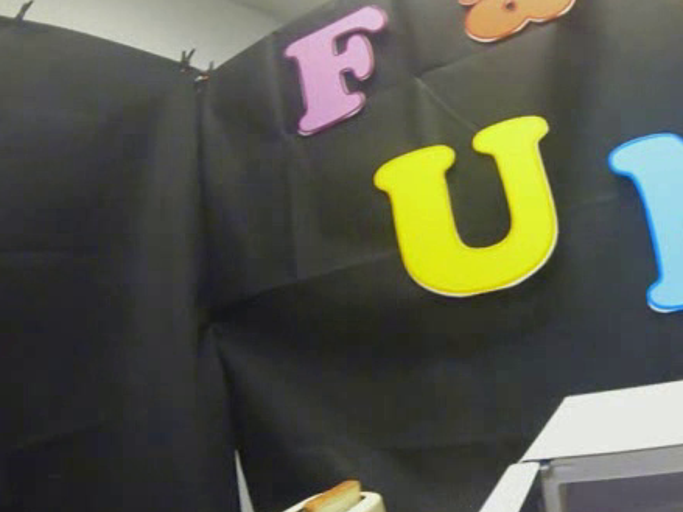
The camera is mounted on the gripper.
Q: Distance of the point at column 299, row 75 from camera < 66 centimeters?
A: nope
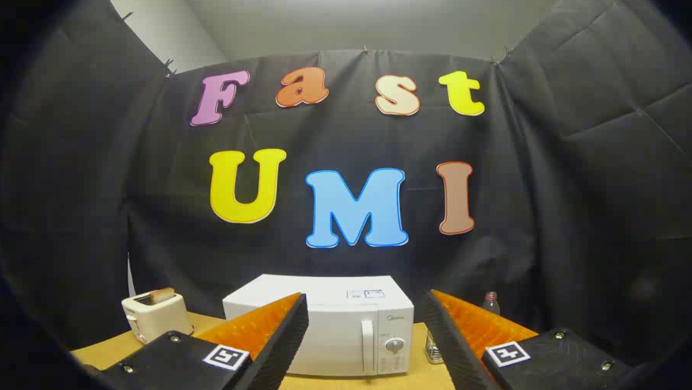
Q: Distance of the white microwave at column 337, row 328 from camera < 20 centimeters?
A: nope
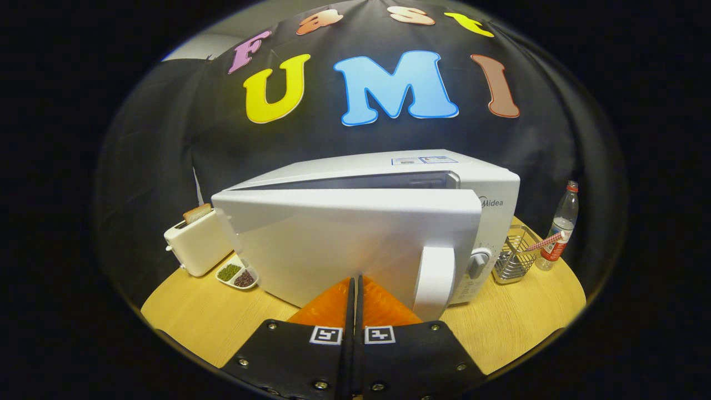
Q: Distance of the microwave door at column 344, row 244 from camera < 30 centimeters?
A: yep
